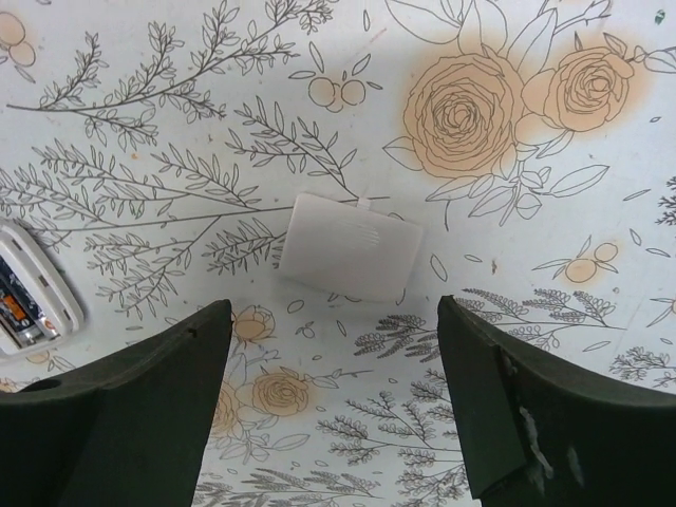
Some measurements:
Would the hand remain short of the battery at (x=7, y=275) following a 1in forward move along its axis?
No

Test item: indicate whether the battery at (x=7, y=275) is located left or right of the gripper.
Left

